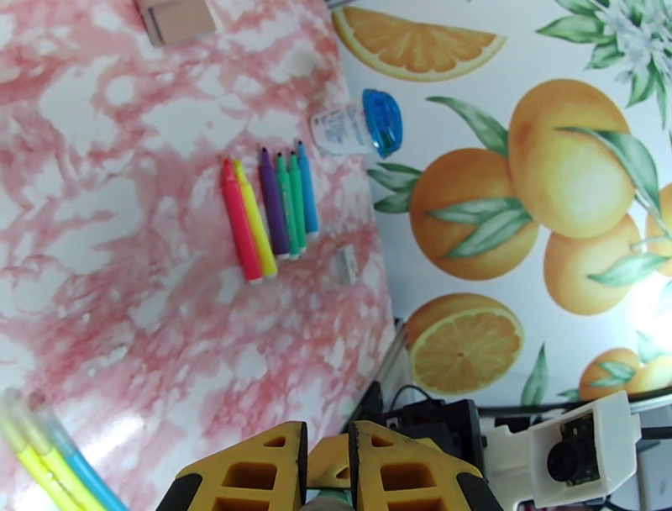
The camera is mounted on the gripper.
From the lens, the blue-lidded container seen at (383, 121) is about 434 millimeters away.
The estimated distance from the blue-lidded container seen at (383, 121) to the spot at pixel (189, 44) is 261 millimeters.
The distance between the lens and the spot at pixel (189, 44) is 274 millimeters.
